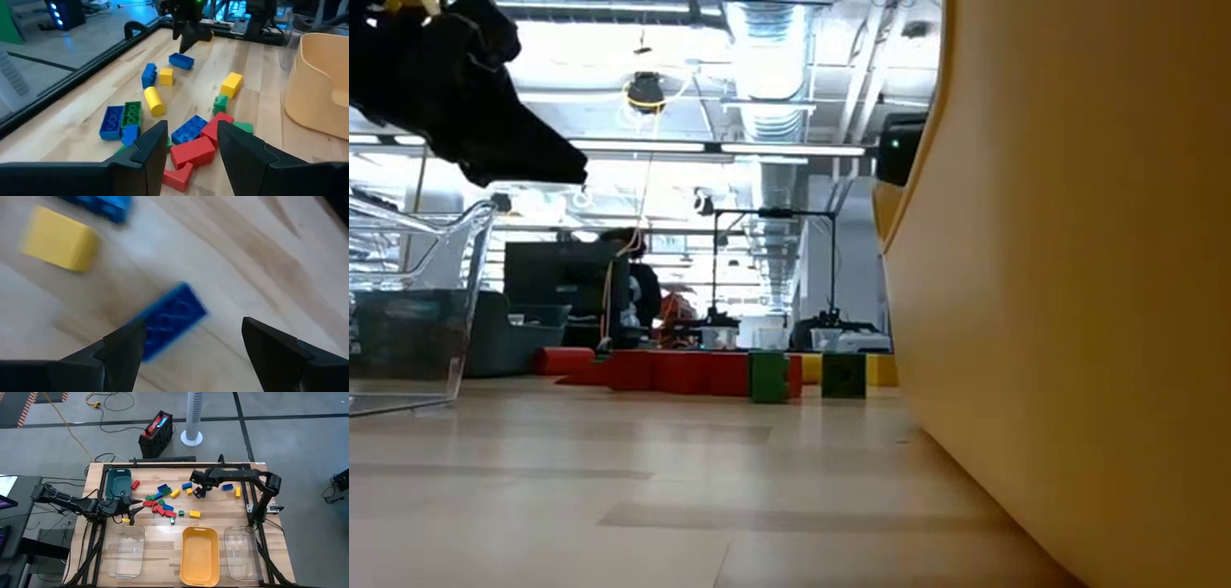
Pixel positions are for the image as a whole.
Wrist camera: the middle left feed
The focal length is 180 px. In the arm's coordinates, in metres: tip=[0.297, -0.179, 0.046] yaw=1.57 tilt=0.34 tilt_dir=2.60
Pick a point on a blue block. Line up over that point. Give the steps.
Blue block: at (172, 318)
Spot straight below the gripper: (184, 317)
Error right in the picture ≈ -0.010 m
Error up in the picture ≈ -0.001 m
Picture right, in the arm's axes = (cos(yaw), sin(yaw)) = (cos(1.57), sin(1.57)) = (0.001, 1.000)
Picture up, in the arm's axes = (-sin(yaw), cos(yaw)) = (-1.000, 0.001)
Move = error right * picture right + error up * picture up = -0.010 * (0.001, 1.000) + (-0.001) * (-1.000, 0.001) = (0.001, -0.010) m
Target = tip + move = (0.297, -0.179) + (0.001, -0.010) = (0.298, -0.189) m
Distance to move = sqrt(0.001^2 + (-0.010)^2) = 0.010 m
Lined up already (within 0.02 m)? 0.010 < 0.02, so yes
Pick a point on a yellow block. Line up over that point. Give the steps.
Yellow block: at (59, 238)
Spot straight below the gripper: (184, 317)
Error right in the picture ≈ -0.081 m
Error up in the picture ≈ 0.053 m
Picture right, in the arm's axes = (cos(yaw), sin(yaw)) = (cos(1.57), sin(1.57)) = (0.001, 1.000)
Picture up, in the arm's axes = (-sin(yaw), cos(yaw)) = (-1.000, 0.001)
Move = error right * picture right + error up * picture up = -0.081 * (0.001, 1.000) + 0.053 * (-1.000, 0.001) = (-0.053, -0.081) m
Target = tip + move = (0.297, -0.179) + (-0.053, -0.081) = (0.244, -0.260) m
Distance to move = sqrt((-0.053)^2 + (-0.081)^2) = 0.097 m
Lined up already (within 0.02 m)? 0.097 >= 0.02, so no
